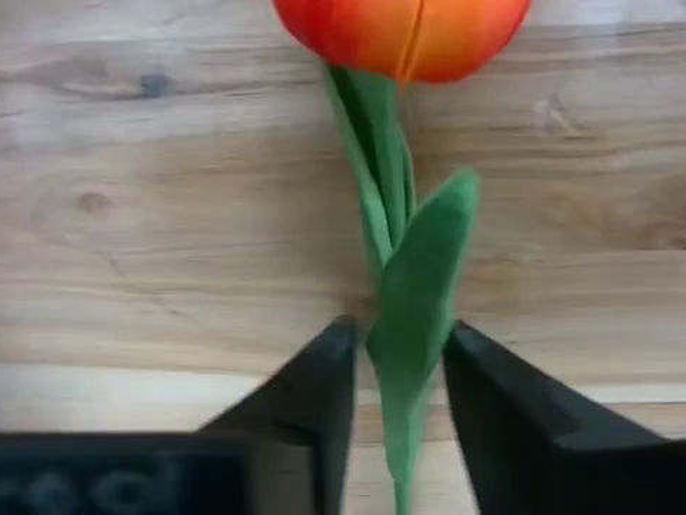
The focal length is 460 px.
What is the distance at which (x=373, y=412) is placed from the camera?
120 mm

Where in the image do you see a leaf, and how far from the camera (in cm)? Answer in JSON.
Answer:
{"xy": [409, 329], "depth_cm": 9.3}

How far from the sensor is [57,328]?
0.112m

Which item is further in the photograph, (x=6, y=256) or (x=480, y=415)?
(x=6, y=256)

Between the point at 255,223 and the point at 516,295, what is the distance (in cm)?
5.9

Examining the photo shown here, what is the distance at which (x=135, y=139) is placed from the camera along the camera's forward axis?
8.9cm

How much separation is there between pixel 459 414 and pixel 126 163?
3.22 inches

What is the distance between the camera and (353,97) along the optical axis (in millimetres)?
76

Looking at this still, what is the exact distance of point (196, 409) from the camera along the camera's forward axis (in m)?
0.124

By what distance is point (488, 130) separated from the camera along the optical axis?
0.085 meters

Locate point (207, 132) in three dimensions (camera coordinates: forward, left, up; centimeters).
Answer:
(8.8, 2.5, 2.3)

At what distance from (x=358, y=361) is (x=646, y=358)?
0.071m

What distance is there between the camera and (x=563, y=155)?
8.6cm

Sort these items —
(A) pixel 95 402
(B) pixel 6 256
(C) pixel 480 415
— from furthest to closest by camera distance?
(A) pixel 95 402 > (B) pixel 6 256 > (C) pixel 480 415

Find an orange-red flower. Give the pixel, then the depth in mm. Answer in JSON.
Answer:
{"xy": [402, 22], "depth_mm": 51}

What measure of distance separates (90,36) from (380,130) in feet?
0.171

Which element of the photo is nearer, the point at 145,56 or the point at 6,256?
the point at 145,56

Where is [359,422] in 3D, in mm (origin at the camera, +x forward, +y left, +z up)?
(123, -4, -44)

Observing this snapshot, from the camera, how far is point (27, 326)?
0.111 m
